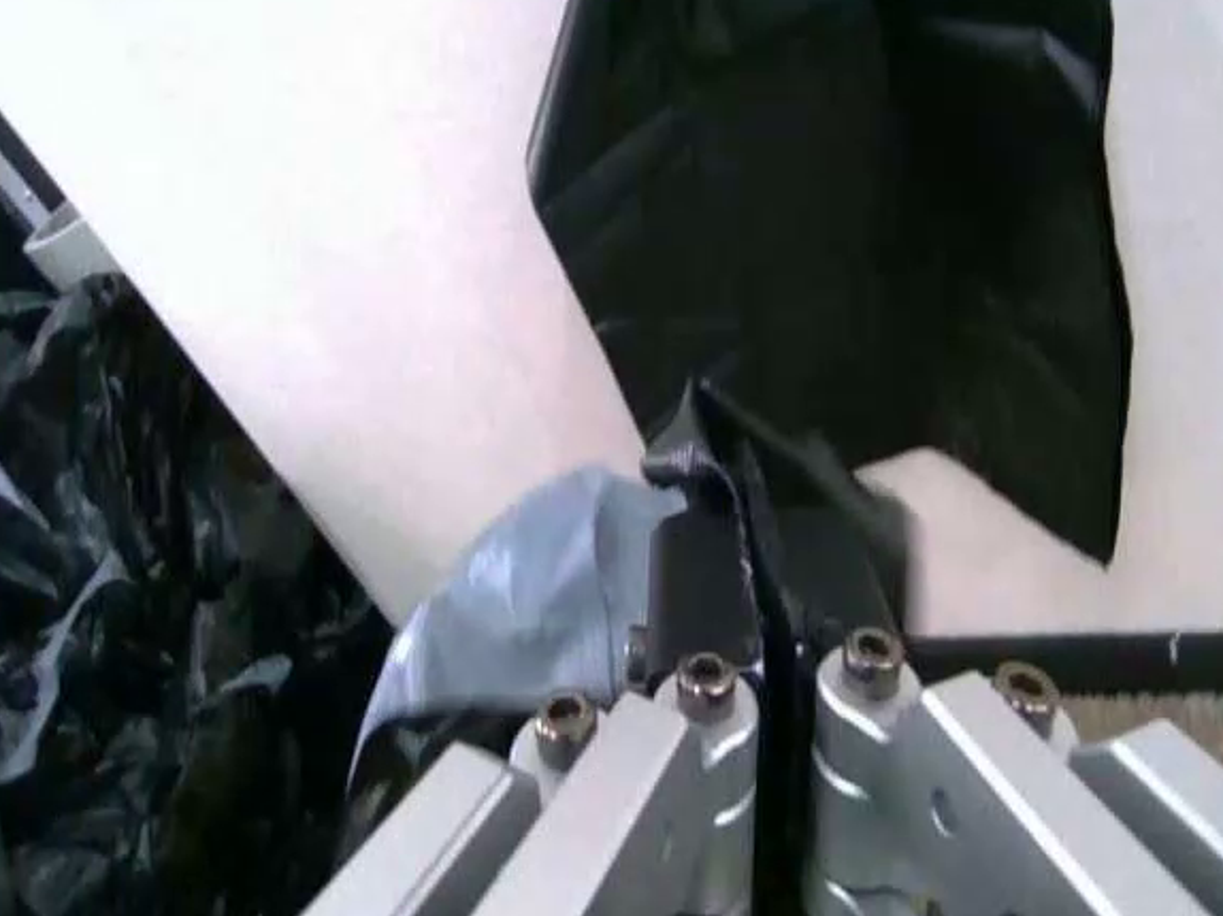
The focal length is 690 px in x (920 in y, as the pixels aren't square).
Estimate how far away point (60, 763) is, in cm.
58.4
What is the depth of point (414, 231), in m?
0.482
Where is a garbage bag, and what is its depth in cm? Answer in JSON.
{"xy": [821, 182], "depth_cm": 36.9}
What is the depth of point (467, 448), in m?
0.600
